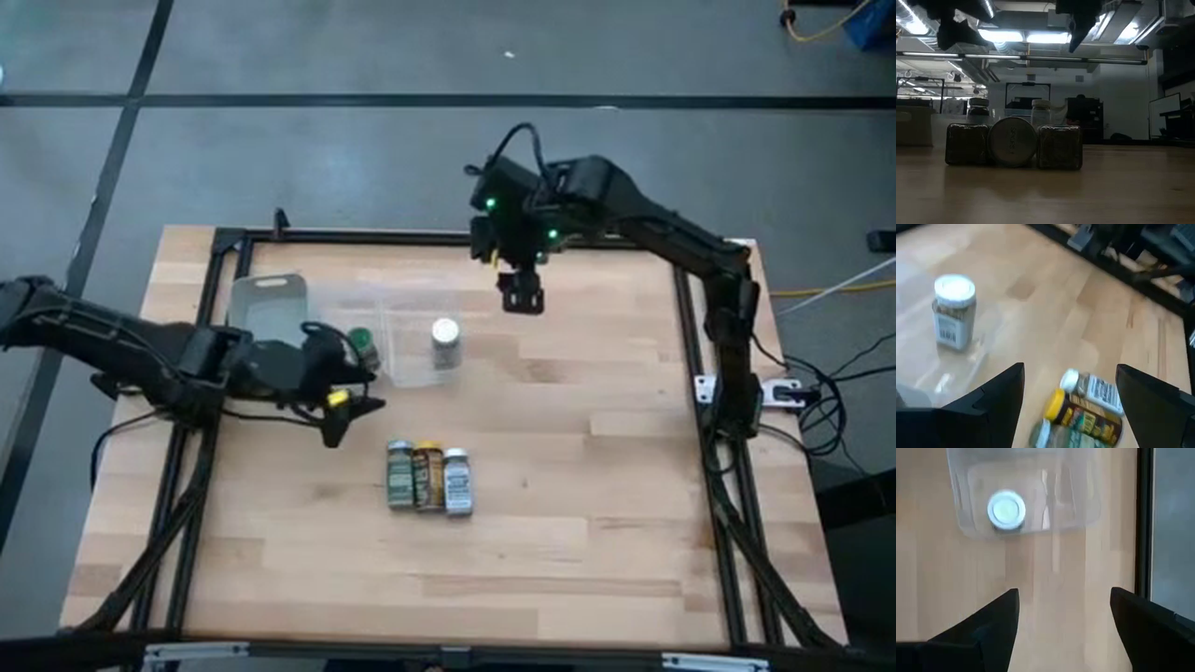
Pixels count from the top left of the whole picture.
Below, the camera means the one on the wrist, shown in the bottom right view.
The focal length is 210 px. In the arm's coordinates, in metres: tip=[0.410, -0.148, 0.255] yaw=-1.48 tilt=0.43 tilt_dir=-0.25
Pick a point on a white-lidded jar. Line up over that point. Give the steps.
White-lidded jar: at (1006, 510)
Spot straight below the gripper: (1030, 580)
Error right in the image ≈ -0.038 m
Error up in the image ≈ 0.088 m
Image right, in the arm's axes = (cos(yaw), sin(yaw)) = (cos(-1.48), sin(-1.48)) = (0.091, -0.996)
Image up, in the arm's axes = (-sin(yaw), cos(yaw)) = (0.996, 0.091)
Move = error right · image right + error up · image up = -0.038 · (0.091, -0.996) + 0.088 · (0.996, 0.091) = (0.084, 0.046) m
Goal = tip + move = (0.410, -0.148) + (0.084, 0.046) = (0.494, -0.102) m
Length of the move = √(0.084² + 0.046²) = 0.096 m
Lined up already (within 0.02 m)? 0.096 ≥ 0.02, so no
